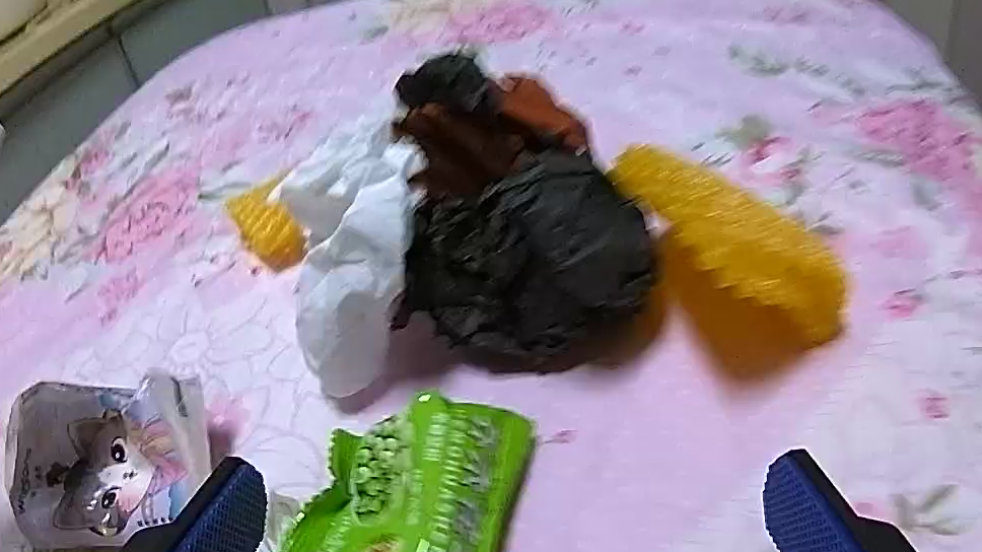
What's the depth of the cartoon wrapper located at (106,468) in this frame, in inches? Leave out the unit.
=> 6.1
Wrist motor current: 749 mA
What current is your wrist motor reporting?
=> My wrist motor is reporting 749 mA.
Depth of the object located at (532,275) from the viewer, in inches? Leave out the unit.
=> 6.9
Can the hand, opened 1.3 inches, get around the object located at (532,275)?
=> No.
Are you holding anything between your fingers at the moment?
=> No, nothing is gripped.
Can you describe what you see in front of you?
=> Several crumpled items and wrappers are lying on a surface covered with pink floral fabric. A dark crumpled bundle sits in the middle with white and yellow-orange pieces around it, and two printed packets lie nearer to me. The tips of my gripper show at the bottom of the view.
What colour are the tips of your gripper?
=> They are dark blue and black.
